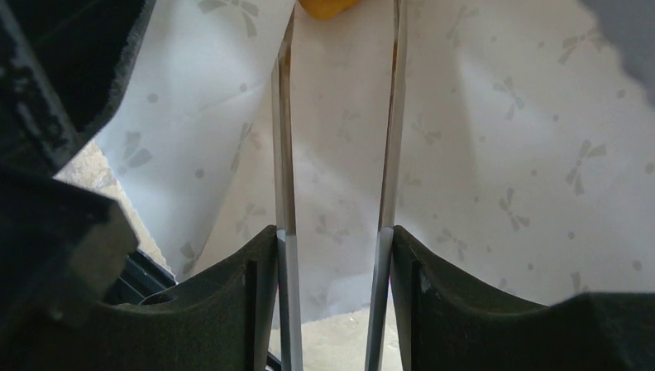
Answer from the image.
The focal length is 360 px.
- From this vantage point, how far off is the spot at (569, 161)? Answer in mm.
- The camera is 178 millimetres from the spot at (569, 161).
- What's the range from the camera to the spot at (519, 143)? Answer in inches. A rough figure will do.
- Maybe 7 inches.
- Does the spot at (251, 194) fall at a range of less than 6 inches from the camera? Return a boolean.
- False
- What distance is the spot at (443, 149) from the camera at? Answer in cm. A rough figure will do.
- Somewhere near 20 centimetres.
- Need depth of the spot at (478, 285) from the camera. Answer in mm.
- It's 79 millimetres away.
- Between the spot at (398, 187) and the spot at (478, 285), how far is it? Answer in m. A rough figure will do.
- Estimated: 0.13 metres.
